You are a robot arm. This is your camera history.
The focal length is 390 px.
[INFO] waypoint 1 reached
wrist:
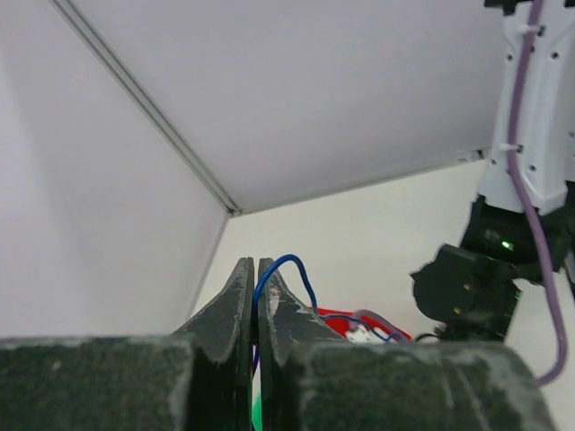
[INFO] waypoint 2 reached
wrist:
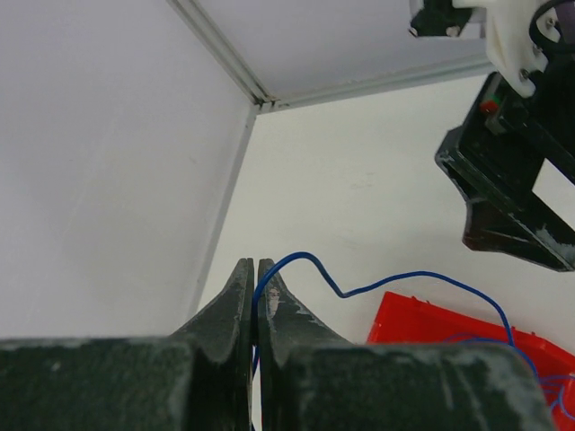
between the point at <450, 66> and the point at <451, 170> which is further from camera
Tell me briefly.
The point at <450, 66>, it's more distant.

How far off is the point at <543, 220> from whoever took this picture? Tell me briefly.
The depth is 21.3 cm.

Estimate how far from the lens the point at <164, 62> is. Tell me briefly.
Depth: 61.1 cm.

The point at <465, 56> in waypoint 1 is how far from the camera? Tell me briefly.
Roughly 72.4 cm.

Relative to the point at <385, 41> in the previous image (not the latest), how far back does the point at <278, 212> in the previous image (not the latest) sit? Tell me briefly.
25.2 cm farther.

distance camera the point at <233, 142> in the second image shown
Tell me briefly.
75.4 cm or so.

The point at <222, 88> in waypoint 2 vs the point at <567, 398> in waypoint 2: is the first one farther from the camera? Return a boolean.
True

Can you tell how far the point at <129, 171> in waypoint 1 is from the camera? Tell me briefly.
It's 84.4 cm away.

